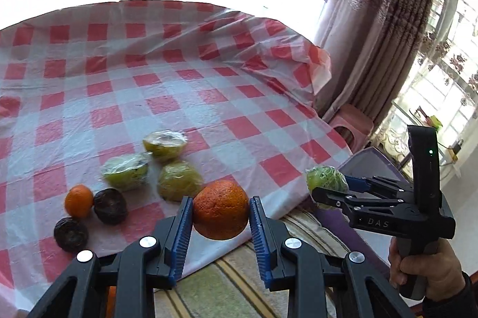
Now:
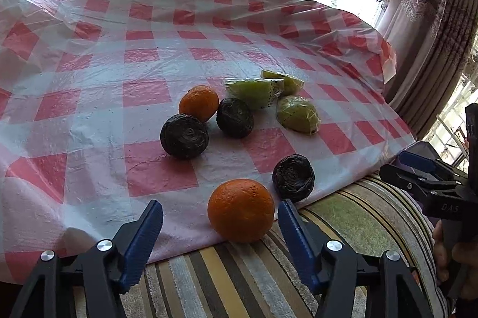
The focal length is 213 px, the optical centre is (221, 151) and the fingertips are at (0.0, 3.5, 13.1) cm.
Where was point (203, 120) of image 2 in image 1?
[81, 220]
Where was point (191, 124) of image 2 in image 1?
[71, 227]
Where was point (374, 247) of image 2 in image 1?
out of view
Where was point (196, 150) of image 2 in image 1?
[78, 247]
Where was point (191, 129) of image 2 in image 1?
[72, 231]
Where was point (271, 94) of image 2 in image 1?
[139, 176]
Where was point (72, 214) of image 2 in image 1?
[19, 296]
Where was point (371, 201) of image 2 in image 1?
[246, 270]
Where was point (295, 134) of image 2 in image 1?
[175, 205]
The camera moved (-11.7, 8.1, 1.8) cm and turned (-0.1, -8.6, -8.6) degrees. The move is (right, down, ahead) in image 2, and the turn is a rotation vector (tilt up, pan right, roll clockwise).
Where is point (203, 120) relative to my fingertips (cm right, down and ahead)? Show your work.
Match in image 1: (81, 220)
Lens distortion: too large to triangulate
Depth ≈ 19.8 cm
Right of the camera ≈ -1.8 cm
Down from the camera ≈ -2.8 cm
Offset = (right, down, depth) − fingertips = (-1.8, -2.8, 19.8) − (0.0, 3.5, 13.1) = (-1.8, -6.3, 6.7) cm
Between the fingers? no
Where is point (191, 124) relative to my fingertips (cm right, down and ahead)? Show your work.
Match in image 1: (71, 227)
Lens distortion: too large to triangulate
Depth ≈ 17.9 cm
Right of the camera = (x − centre x) × depth ÷ focal length = (191 − 221) × 17.9 ÷ 213 = -2.5 cm
Down from the camera = (y − centre y) × depth ÷ focal length = (124 − 151) × 17.9 ÷ 213 = -2.3 cm
Offset = (right, down, depth) − fingertips = (-2.5, -2.3, 17.9) − (0.0, 3.5, 13.1) = (-2.5, -5.8, 4.8) cm
Between the fingers? no
